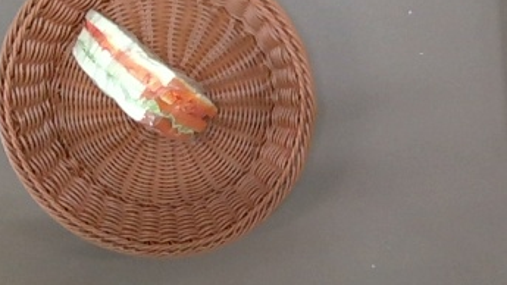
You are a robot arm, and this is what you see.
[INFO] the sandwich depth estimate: 45.7 cm
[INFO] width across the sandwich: 5.0 cm
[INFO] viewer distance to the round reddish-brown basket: 56.9 cm
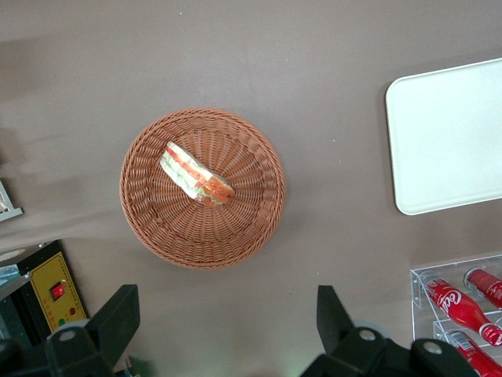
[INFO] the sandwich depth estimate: 47.3 cm
